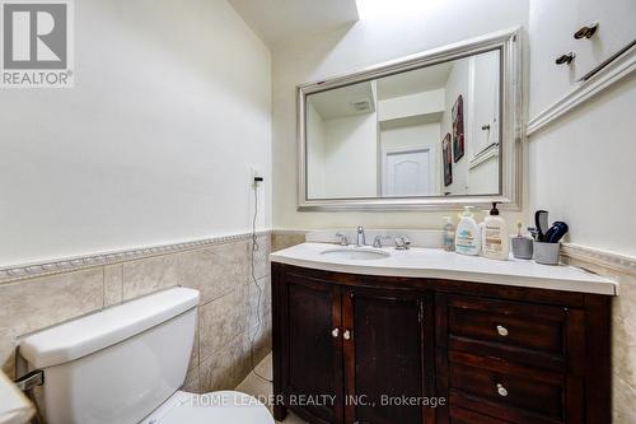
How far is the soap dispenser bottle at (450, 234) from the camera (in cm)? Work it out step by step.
Opposite edges: (449, 217), (449, 251)
Actual size ≈ 17.4 cm
Size in the image = 251 − 217 = 34 px
Focal length ≈ 240 px
Depth = focal length × actual size ÷ size in the image = 240 × 17.4 ÷ 34 = 122.8 cm
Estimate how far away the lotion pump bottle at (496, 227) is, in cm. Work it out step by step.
Opposite edges: (493, 202), (495, 259)
Actual size ≈ 24.0 cm
Size in the image = √((495 − 493)² + (259 − 202)²) = 57 px
Depth = focal length × actual size ÷ size in the image = 240 × 24.0 ÷ 57 = 101.1 cm
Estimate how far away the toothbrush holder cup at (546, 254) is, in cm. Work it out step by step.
Opposite edges: (533, 253), (559, 253)
Actual size ≈ 9.8 cm
Size in the image = 559 − 533 = 26 px
Depth = focal length × actual size ÷ size in the image = 240 × 9.8 ÷ 26 = 90.5 cm
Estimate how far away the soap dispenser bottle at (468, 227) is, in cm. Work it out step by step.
Opposite edges: (468, 206), (467, 255)
Actual size ≈ 22.5 cm
Size in the image = √((468 − 467)² + (255 − 206)²) = 49 px
Depth = focal length × actual size ÷ size in the image = 240 × 22.5 ÷ 49 = 110.2 cm
